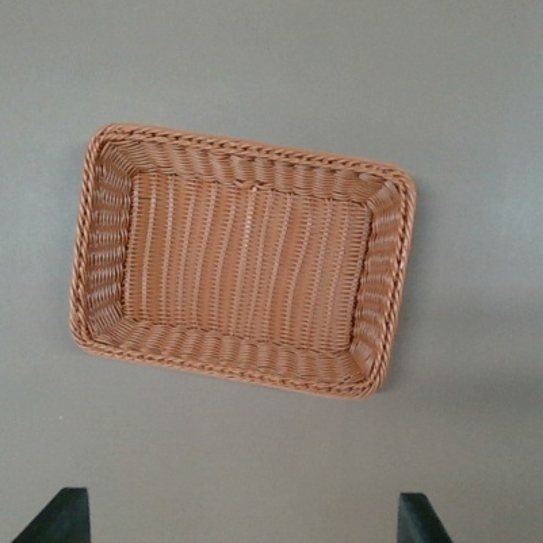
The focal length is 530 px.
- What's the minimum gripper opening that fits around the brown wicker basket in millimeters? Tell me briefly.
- 246 millimetres wide.
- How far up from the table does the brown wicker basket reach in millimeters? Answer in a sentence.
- It's 60 millimetres tall.
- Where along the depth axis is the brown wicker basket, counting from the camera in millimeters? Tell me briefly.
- Close to 608 millimetres.
